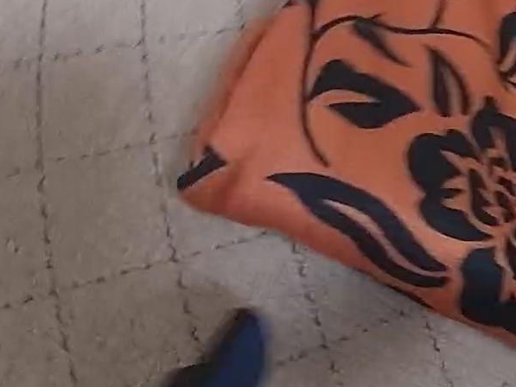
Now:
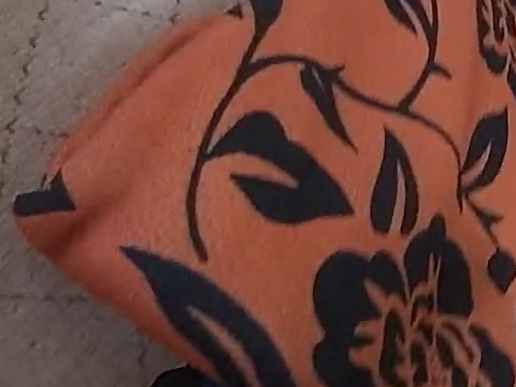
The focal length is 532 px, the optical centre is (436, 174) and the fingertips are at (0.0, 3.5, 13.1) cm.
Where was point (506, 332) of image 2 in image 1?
out of view
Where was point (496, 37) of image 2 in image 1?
out of view
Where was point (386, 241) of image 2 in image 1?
[452, 122]
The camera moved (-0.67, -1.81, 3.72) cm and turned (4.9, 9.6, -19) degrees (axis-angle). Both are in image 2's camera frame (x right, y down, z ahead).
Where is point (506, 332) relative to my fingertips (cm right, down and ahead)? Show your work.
In image 1: out of view, so can't triangulate
Depth ≈ 14.1 cm
Right of the camera = (x − centre x) × depth / focal length = (506 − 436) × 14.1 / 532 = 1.9 cm
Down from the camera = (y − centre y) × depth / focal length = (332 − 174) × 14.1 / 532 = 4.2 cm
Offset = (right, down, depth) − fingertips = (1.9, 4.2, 14.1) − (0.0, 3.5, 13.1) = (1.9, 0.7, 1.0) cm
Between the fingers? maybe
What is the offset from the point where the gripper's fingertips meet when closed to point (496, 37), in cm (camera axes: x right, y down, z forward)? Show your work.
In image 1: out of view, so can't triangulate
Depth ≈ 17.0 cm
Right of the camera = (x − centre x) × depth / focal length = (496 − 436) × 17.0 / 532 = 1.9 cm
Down from the camera = (y − centre y) × depth / focal length = (37 − 174) × 17.0 / 532 = -4.4 cm
Offset = (right, down, depth) − fingertips = (1.9, -4.4, 17.0) − (0.0, 3.5, 13.1) = (1.9, -7.9, 3.9) cm
Between the fingers? no
